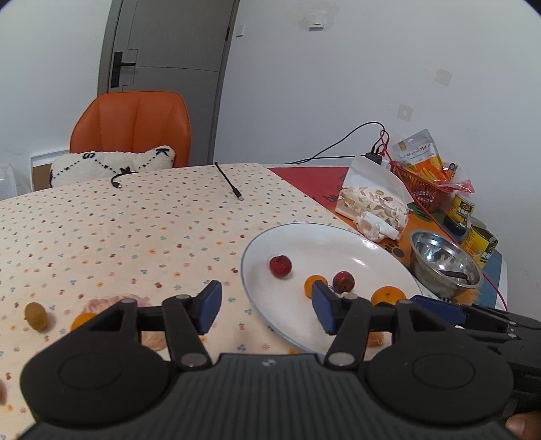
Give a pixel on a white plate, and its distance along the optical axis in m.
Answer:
[338,244], 0.329 m

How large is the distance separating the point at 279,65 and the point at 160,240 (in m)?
1.24

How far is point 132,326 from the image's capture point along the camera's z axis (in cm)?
7.2

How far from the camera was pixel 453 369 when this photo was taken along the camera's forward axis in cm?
4.4

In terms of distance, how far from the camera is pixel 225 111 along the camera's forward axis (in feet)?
5.42

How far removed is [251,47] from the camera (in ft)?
4.26

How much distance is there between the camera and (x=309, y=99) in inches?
41.83

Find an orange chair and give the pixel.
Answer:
(132, 129)

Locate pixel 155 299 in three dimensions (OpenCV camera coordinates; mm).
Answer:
(-113, 74, 227)

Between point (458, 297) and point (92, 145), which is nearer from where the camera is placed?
point (458, 297)

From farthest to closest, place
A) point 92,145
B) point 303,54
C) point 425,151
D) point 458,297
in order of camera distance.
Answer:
point 303,54 → point 92,145 → point 425,151 → point 458,297

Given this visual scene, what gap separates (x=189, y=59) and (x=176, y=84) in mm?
206

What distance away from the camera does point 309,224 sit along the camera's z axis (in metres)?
0.33

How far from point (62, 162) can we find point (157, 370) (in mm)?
939

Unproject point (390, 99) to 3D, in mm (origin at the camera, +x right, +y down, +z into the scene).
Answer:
(448, -464, 759)

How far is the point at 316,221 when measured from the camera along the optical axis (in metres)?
0.43

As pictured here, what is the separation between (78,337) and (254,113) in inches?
60.03

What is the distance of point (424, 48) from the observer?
58.1cm

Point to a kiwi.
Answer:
[36, 315]

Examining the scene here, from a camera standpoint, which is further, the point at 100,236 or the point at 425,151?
the point at 425,151
